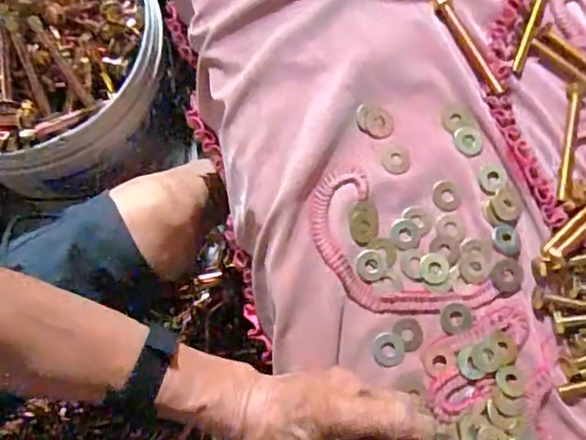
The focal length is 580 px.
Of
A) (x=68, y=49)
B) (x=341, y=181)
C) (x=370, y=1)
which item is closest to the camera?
(x=341, y=181)

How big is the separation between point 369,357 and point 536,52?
1.020 ft

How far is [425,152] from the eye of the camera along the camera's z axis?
49.6cm

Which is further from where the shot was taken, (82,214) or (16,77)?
(16,77)

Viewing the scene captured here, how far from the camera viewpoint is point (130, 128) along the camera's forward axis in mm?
667

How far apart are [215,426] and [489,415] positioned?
8.15 inches

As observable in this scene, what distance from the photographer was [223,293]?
860 mm

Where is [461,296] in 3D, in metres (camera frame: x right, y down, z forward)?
(0.136, 0.062, 0.468)

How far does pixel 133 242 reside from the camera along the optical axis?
524mm

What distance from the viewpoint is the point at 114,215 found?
0.527 m

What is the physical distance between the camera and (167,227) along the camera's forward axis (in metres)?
0.530

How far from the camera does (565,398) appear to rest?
0.449m

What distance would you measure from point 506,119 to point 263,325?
274 mm

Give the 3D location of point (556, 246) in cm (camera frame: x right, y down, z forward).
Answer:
(21.3, 2.1, 46.8)

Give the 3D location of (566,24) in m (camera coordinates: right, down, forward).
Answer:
(0.251, -0.178, 0.531)

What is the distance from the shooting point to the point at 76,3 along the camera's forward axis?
614 millimetres

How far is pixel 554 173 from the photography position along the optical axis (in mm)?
487

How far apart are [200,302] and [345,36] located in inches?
19.12

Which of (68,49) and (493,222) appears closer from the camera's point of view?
(493,222)

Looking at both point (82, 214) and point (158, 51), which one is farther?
point (158, 51)

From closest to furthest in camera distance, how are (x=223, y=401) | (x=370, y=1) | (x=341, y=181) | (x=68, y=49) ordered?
(x=223, y=401) < (x=341, y=181) < (x=370, y=1) < (x=68, y=49)

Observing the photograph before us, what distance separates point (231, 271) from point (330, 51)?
0.461 meters

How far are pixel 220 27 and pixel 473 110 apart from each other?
0.236 metres
